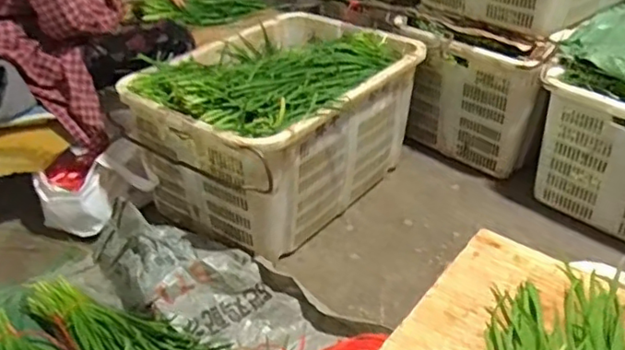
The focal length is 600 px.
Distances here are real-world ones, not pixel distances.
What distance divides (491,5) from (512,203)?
51.6 cm

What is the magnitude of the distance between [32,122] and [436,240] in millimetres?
990

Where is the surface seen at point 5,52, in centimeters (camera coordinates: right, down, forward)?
(-70.4, -28.0, 135.7)

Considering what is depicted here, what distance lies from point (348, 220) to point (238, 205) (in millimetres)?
329

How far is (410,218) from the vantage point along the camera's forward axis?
1.519 m

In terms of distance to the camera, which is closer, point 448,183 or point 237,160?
point 237,160

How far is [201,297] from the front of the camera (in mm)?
1182

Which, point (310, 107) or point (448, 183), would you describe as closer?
point (310, 107)

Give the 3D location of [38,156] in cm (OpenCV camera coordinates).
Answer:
(-62.6, -4.3, 135.3)

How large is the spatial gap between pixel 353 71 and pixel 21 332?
885 mm

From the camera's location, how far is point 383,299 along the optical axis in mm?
1293

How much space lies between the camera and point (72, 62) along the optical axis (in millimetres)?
1414

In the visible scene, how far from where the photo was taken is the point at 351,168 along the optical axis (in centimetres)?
143.4

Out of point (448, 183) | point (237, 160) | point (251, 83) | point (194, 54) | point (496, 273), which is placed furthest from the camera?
point (448, 183)

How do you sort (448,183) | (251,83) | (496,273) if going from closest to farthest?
(496,273)
(251,83)
(448,183)

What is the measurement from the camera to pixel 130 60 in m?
1.461

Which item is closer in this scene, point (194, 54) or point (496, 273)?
point (496, 273)

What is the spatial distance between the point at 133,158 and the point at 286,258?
446 millimetres

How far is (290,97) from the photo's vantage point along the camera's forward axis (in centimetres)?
127.6

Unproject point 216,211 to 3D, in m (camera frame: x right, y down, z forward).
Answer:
(-0.212, 0.080, 1.307)

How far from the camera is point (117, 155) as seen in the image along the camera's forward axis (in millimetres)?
1419

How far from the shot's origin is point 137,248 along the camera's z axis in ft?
4.018

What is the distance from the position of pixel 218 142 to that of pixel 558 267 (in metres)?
0.660
